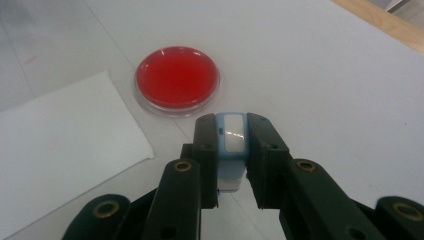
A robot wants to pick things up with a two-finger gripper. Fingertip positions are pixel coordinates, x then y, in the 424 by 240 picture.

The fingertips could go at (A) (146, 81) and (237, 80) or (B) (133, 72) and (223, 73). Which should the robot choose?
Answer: B

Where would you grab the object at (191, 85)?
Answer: [[130, 86], [223, 79]]

